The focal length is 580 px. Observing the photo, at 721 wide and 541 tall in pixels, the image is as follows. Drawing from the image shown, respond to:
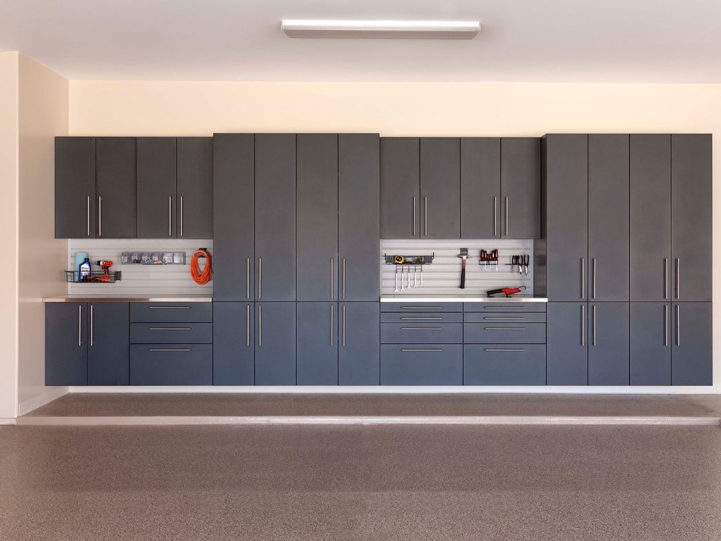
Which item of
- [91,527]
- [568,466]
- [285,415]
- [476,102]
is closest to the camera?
[91,527]

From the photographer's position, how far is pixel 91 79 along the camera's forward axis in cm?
618

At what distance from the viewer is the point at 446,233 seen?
5802mm

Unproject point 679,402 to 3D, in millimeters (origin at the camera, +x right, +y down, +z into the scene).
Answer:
(3124, 1292, 5598)

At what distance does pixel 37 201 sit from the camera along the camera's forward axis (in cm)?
553

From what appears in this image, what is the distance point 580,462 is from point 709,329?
8.47 feet

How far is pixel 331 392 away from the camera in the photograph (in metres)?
5.97

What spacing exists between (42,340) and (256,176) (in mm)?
2591

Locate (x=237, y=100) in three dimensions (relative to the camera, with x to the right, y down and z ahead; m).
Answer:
(-1.30, -1.80, 6.15)

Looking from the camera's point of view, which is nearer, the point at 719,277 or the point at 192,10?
the point at 192,10

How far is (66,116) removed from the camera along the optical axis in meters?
6.15

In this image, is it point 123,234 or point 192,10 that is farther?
point 123,234

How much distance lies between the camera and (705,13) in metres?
4.28

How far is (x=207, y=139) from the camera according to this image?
19.1 ft

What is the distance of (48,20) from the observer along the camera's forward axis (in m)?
4.57

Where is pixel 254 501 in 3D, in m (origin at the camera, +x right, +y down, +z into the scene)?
(-0.63, 1.38, 3.46)

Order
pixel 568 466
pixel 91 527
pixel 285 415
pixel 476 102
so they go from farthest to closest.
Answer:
pixel 476 102
pixel 285 415
pixel 568 466
pixel 91 527

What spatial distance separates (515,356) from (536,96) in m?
2.76

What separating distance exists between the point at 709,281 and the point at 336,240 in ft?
12.1

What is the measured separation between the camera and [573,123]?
6129 mm

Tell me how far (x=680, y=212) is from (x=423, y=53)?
9.76 ft

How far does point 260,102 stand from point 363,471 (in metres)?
3.99
